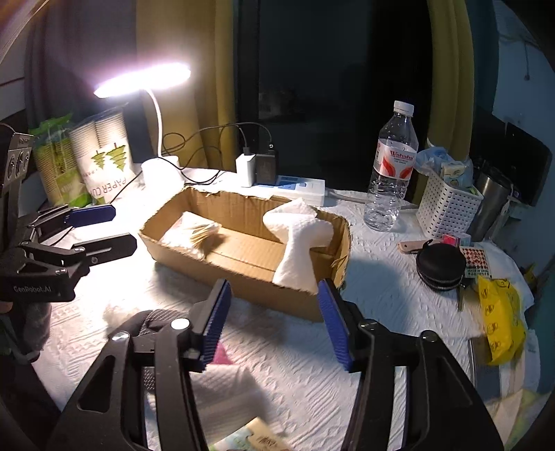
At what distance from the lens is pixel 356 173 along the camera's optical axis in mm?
839

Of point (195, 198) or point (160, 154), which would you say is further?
point (160, 154)

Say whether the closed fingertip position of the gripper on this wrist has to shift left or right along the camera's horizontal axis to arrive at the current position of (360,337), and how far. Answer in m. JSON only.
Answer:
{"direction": "right", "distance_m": 0.033}

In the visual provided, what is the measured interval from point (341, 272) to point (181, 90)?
0.58m

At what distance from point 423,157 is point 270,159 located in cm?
32.3

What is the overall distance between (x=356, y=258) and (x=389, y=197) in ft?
0.38

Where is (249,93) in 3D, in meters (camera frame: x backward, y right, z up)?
(-0.669, -0.091, 0.489)

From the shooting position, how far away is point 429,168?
0.34m

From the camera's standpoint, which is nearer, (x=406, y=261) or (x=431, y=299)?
(x=431, y=299)

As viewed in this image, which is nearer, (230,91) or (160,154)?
(160,154)

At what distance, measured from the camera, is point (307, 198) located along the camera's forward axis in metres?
0.41

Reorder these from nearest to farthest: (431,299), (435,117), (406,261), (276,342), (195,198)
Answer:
(276,342) → (431,299) → (406,261) → (195,198) → (435,117)

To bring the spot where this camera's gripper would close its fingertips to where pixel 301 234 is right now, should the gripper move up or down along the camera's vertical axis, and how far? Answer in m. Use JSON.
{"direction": "up", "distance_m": 0.027}

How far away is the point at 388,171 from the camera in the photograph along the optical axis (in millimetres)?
287

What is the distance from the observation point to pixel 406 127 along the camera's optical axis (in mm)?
249

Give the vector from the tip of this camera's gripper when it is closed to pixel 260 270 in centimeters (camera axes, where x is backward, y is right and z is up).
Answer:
(-15.6, -2.1, -2.3)

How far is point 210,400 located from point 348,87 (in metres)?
0.90

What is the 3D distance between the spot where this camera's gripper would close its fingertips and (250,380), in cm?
10.3

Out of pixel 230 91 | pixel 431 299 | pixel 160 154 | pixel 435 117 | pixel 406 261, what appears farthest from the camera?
pixel 435 117

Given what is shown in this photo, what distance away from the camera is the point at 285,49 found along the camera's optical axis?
569 mm

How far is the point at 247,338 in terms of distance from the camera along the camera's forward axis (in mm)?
209

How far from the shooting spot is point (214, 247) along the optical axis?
31.5 centimetres

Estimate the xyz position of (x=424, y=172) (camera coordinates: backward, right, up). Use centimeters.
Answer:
(-38.2, 33.3, 12.0)

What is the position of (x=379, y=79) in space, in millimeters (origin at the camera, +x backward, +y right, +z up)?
(-599, 399, 559)

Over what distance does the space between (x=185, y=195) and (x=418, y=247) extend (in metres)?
0.40

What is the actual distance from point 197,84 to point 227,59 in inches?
4.39

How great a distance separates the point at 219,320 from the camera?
87 mm
